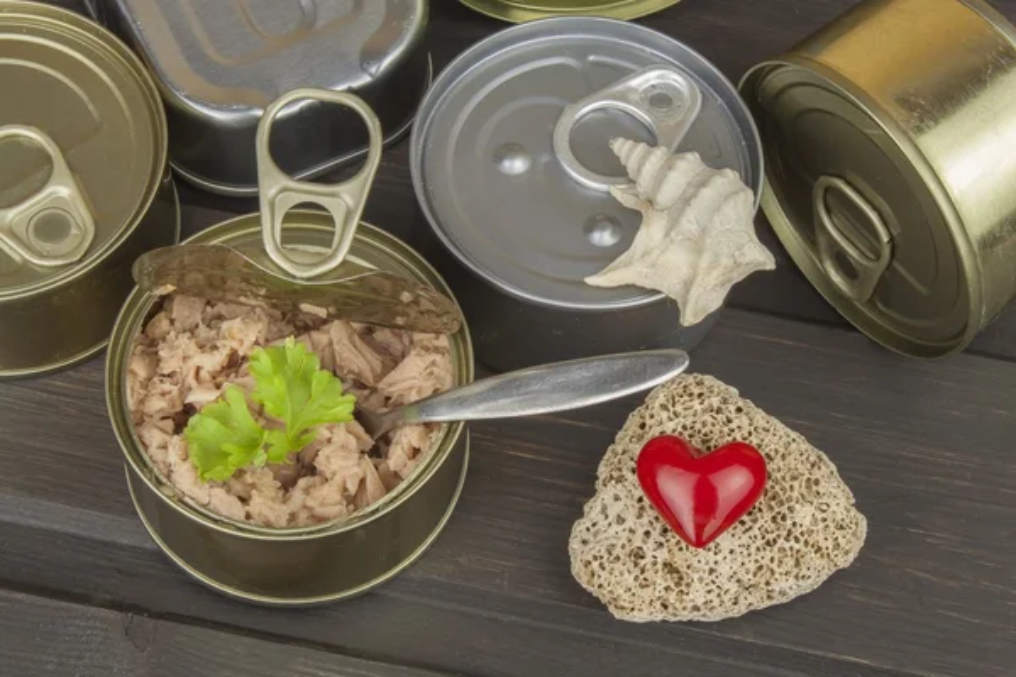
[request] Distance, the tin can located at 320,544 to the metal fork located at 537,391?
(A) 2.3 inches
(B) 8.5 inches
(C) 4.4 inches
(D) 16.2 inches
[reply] (A)
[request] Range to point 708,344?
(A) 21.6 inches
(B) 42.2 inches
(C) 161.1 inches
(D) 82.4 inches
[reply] (A)
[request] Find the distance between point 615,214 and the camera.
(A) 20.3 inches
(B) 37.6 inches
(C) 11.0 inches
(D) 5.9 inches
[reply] (A)
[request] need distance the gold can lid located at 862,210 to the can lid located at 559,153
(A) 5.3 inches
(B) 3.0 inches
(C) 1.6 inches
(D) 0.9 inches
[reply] (B)
